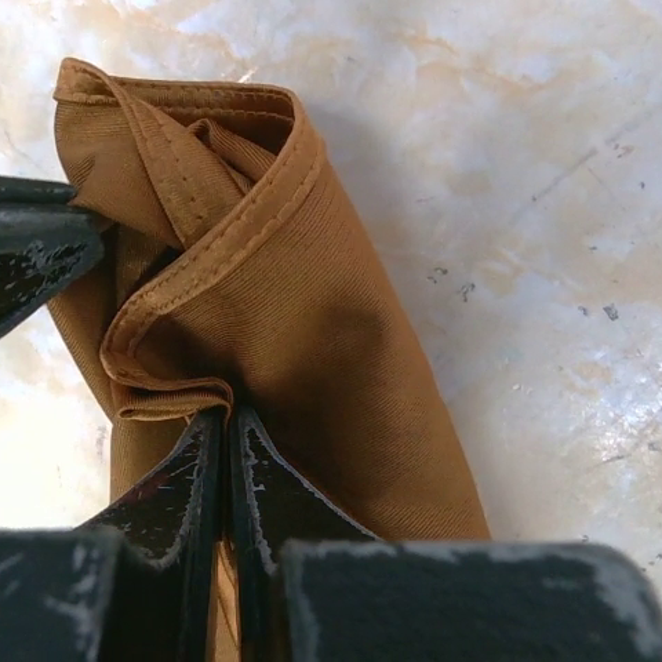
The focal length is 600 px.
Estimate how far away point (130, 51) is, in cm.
15.0
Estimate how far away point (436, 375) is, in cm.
13.6
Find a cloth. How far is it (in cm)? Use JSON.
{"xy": [233, 306], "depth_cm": 12.0}
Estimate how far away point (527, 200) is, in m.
0.123
